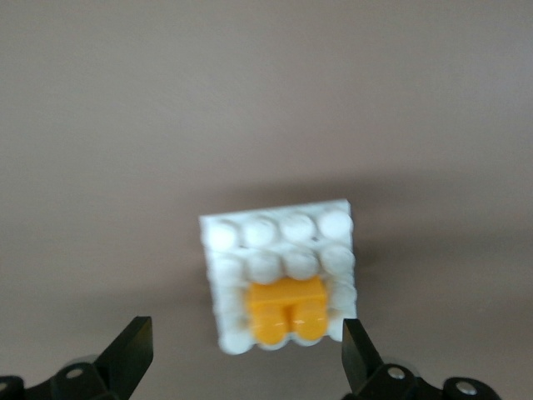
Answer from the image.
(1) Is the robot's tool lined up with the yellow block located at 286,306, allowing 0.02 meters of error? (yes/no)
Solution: no
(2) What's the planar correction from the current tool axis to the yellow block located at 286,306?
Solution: You'd move 0.9 inches right and 1.0 inches down.
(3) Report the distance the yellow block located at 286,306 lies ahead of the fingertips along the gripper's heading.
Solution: Looks like 3.5 inches.
